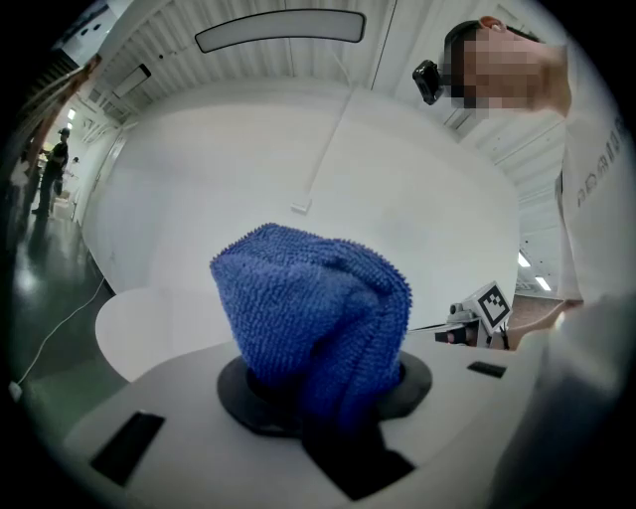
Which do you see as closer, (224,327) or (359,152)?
(224,327)

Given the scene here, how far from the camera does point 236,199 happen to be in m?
0.753

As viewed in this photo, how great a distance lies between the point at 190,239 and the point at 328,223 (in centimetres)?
81.2

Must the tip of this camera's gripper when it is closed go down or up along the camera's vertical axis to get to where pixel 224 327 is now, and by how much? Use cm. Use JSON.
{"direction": "down", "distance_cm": 33.7}

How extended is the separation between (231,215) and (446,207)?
1279 millimetres

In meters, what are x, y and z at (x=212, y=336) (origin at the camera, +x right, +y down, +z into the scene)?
(-0.565, 0.448, 0.638)

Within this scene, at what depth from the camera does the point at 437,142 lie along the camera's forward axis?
0.793m

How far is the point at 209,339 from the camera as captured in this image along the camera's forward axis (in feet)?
2.084

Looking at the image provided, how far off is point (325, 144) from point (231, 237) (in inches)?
29.92

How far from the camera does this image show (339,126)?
79.7cm

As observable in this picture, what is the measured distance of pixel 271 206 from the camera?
75.0 centimetres

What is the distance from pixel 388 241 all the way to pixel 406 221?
166 mm

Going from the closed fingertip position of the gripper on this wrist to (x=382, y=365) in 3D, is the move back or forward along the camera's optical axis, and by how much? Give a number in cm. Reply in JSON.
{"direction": "back", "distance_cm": 6.7}

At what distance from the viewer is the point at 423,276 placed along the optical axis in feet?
2.333

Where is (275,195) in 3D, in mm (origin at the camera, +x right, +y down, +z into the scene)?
(-228, -305, 755)

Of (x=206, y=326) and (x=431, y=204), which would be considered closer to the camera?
(x=206, y=326)

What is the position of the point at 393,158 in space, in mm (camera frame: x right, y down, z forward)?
(455, -575, 775)

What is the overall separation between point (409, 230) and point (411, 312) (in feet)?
1.469

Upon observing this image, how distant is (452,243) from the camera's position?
0.726 meters

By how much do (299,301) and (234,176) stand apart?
0.992 meters

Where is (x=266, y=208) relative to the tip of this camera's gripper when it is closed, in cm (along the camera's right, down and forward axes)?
(-28.0, -28.6, 63.9)

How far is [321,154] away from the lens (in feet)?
2.550

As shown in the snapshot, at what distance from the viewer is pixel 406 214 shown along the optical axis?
0.744m

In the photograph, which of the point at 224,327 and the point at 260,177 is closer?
the point at 224,327

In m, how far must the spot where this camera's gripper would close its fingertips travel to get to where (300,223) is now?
0.672
